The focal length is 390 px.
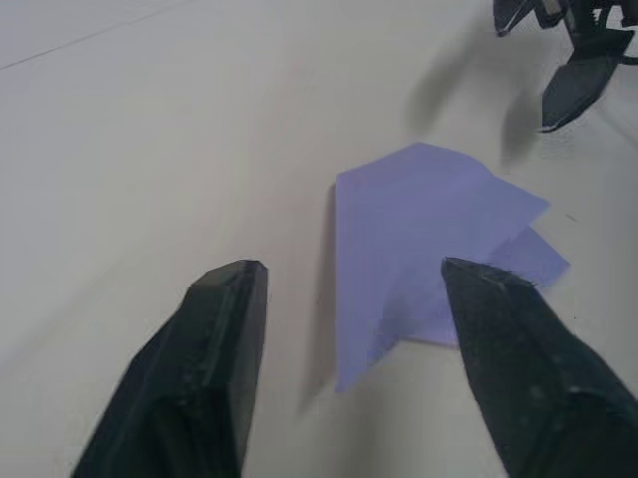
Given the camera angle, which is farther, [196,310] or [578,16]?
[578,16]

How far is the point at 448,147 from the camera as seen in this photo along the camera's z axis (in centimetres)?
22.8

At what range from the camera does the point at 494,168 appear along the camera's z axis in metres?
0.224

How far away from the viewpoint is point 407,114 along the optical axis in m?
0.242

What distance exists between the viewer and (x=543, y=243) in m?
0.191

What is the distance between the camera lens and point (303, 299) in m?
0.152

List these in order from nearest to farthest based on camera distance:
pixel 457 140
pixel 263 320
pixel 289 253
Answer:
pixel 263 320, pixel 289 253, pixel 457 140

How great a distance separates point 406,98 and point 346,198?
106 mm

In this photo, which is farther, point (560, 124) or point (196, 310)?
point (560, 124)

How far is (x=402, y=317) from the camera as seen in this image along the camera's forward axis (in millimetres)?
145

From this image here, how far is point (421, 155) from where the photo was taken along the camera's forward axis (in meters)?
0.218

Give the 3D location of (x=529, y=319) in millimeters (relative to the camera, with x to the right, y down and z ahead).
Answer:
(35, 13, 65)

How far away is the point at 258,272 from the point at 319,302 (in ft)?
0.222

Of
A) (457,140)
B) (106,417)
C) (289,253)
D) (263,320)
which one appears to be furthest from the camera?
(457,140)

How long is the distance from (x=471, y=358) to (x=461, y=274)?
0.061 feet

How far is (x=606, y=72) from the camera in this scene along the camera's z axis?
204 mm

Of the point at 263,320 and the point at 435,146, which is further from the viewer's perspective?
the point at 435,146

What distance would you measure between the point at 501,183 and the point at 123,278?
193 millimetres

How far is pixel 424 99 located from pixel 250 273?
0.216m

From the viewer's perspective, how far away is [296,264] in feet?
0.530

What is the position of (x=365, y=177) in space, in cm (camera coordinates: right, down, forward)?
(2.3, -3.0, 19.8)

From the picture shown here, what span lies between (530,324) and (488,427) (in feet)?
0.081

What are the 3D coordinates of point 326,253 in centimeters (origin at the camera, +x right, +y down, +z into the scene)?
(0.3, 0.6, 16.5)
